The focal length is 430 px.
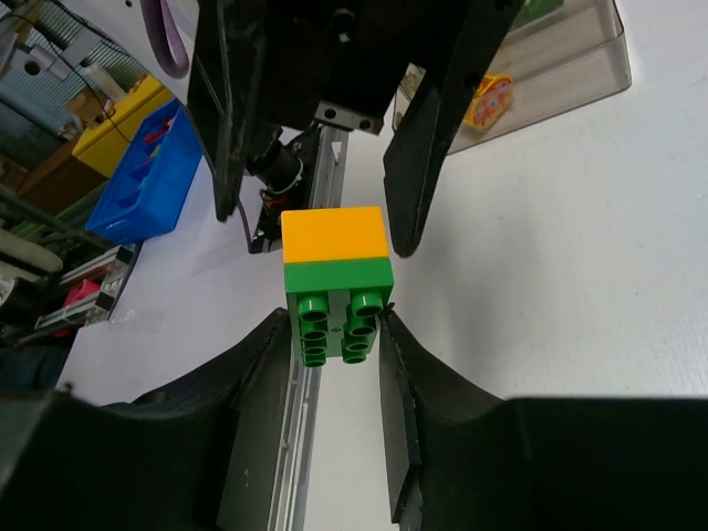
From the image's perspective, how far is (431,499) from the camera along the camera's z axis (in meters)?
0.07

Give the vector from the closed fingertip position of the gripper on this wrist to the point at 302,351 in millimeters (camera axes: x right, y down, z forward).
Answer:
(-13, 12, 10)

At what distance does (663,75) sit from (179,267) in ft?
2.35

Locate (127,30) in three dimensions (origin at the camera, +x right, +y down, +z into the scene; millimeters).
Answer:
(-230, -245, 434)

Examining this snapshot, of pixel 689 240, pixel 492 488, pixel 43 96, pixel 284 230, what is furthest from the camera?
pixel 43 96

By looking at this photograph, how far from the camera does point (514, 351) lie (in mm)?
348

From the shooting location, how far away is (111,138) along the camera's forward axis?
3617mm

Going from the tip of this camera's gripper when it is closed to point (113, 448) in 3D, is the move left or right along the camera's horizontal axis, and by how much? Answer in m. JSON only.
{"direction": "left", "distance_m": 0.019}

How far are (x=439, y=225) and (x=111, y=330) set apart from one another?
66.2 centimetres

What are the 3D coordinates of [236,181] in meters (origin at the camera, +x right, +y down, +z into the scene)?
(-0.043, -0.033, 0.158)

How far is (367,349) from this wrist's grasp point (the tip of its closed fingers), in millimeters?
24

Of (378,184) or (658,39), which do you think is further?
(378,184)

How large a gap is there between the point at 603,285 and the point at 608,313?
2.4 cm

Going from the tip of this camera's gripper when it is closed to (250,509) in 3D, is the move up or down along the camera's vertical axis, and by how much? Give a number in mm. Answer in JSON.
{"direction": "down", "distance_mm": 34}

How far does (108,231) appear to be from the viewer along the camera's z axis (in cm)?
88.9

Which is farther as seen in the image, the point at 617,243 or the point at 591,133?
the point at 591,133

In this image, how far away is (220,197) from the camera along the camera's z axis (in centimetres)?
16.1

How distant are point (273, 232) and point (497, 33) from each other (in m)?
0.49

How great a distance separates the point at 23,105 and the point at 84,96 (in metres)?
0.54

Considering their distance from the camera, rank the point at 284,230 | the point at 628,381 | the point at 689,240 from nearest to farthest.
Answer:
the point at 284,230, the point at 628,381, the point at 689,240

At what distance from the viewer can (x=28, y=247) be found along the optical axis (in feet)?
5.87

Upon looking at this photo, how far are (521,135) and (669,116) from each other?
0.13 metres

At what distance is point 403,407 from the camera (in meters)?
0.09

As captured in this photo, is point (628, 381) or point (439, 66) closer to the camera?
point (439, 66)

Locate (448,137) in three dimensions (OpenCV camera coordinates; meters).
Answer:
(0.040, -0.057, 0.183)

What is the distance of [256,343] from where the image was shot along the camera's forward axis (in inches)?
4.33

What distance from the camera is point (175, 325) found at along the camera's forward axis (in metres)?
0.67
